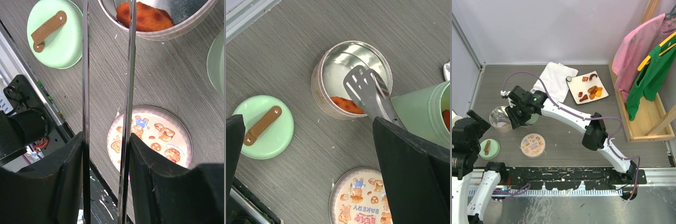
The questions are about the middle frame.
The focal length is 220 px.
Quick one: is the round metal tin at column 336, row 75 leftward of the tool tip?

No.

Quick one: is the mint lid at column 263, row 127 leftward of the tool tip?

Yes.

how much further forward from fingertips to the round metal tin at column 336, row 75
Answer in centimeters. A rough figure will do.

Roughly 23 centimeters.

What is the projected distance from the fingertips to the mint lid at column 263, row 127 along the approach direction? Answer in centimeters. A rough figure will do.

Roughly 10 centimeters.

